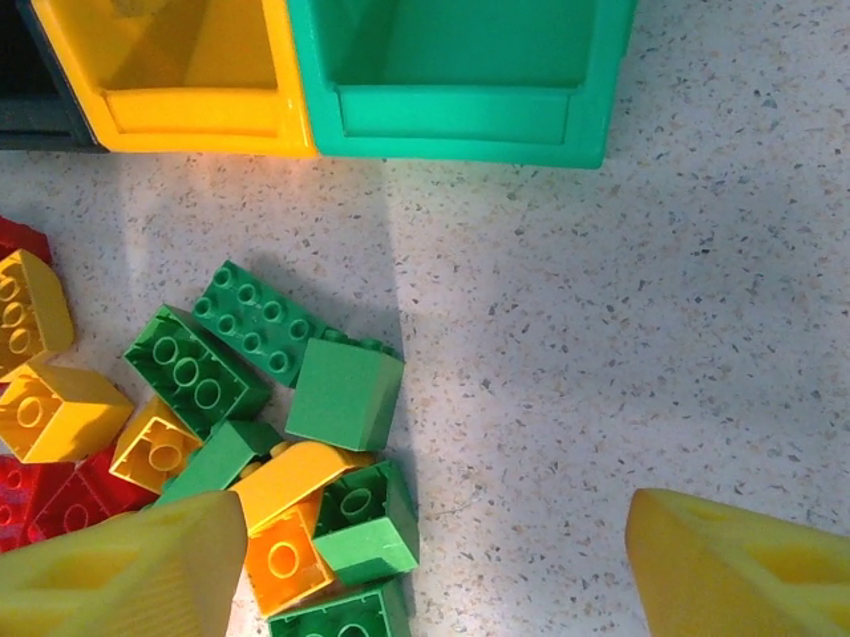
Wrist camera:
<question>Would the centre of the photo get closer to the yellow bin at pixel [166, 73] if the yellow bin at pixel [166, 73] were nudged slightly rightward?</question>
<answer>yes</answer>
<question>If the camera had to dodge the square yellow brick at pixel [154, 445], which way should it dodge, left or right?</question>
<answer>right</answer>
